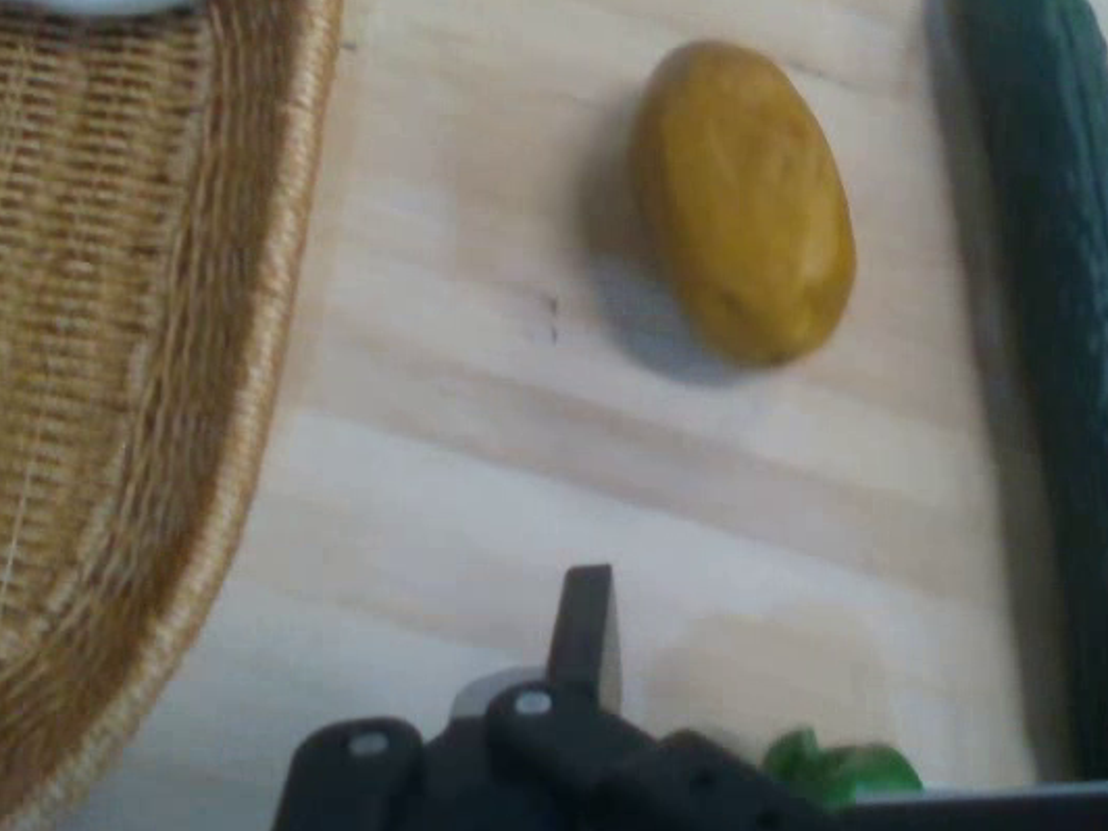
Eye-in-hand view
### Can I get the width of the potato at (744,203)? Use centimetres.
I'd say 5.2 centimetres.

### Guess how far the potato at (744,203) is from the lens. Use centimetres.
Looks like 32.2 centimetres.

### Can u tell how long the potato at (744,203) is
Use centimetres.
I'd guess 9.0 centimetres.

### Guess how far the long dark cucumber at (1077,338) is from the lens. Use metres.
Approximately 0.349 metres.

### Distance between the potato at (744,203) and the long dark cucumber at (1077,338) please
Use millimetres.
Around 103 millimetres.

